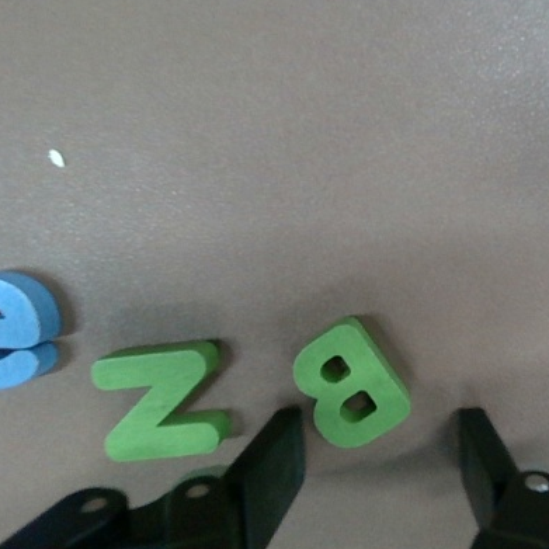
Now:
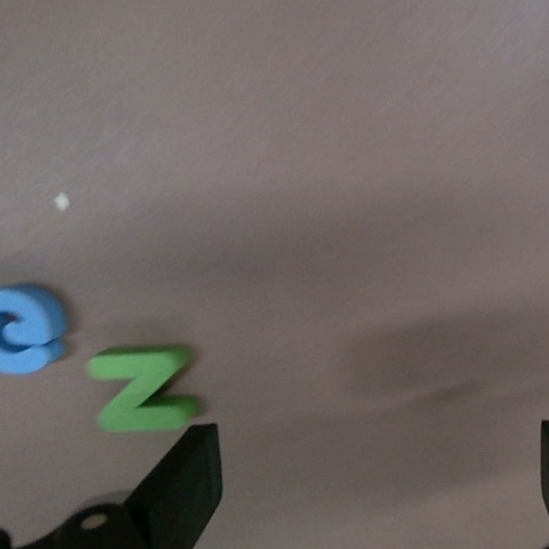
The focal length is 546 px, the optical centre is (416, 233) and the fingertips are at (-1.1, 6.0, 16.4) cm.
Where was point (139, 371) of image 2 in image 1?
[159, 376]
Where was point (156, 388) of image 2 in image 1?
[181, 398]
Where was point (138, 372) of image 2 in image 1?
[157, 378]
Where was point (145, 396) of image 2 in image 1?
[166, 411]
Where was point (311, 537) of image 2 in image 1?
out of view
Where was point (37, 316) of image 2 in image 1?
[23, 310]
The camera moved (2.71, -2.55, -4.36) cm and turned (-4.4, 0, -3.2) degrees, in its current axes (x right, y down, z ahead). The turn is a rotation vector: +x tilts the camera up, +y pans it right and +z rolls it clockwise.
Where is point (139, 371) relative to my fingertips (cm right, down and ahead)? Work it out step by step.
Match in image 1: (159, 376)
Lens distortion: small
Corrected for the turn = (159, 376) rotated by (4.4, 0, 3.2) degrees = (157, 318)
Shift in y = 318 − 371 = -53 px
Pixels from centre = 318 − 233 = 85 px
Depth = (focal length × move down − pixels from centre × move ahead) / shift = (546 × (-2.55) − 85 × (-4.36)) / (-53) = (-1392.3 − (-370.6)) / (-53) = -1021.7 / (-53) = 19.3 cm
Right of the camera = (x − centre x) × depth / focal length = (139 − 416) × 19.3 / 546 = -9.8 cm
Down from the camera = (y − centre y) × depth / focal length = (371 − 233) × 19.3 / 546 = 4.9 cm
Offset = (right, down, depth) − fingertips = (-9.8, 4.9, 19.3) − (-1.1, 6.0, 16.4) = (-8.7, -1.1, 2.9) cm
Would the fingertips close on that exact spot? no
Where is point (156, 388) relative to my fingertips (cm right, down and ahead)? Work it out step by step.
Match in image 1: (181, 398)
Lens distortion: small
Corrected for the turn = (181, 398) rotated by (4.4, 0, 3.2) degrees = (178, 340)
Shift in y = 340 − 388 = -48 px
Pixels from centre = 340 − 233 = 107 px
Depth = (focal length × move down − pixels from centre × move ahead) / shift = (546 × (-2.55) − 107 × (-4.36)) / (-48) = (-1392.3 − (-466.52)) / (-48) = -925.78 / (-48) = 19.3 cm
Right of the camera = (x − centre x) × depth / focal length = (156 − 416) × 19.3 / 546 = -9.2 cm
Down from the camera = (y − centre y) × depth / focal length = (388 − 233) × 19.3 / 546 = 5.5 cm
Offset = (right, down, depth) − fingertips = (-9.2, 5.5, 19.3) − (-1.1, 6.0, 16.4) = (-8.1, -0.5, 2.9) cm
Would the fingertips close on that exact spot? no
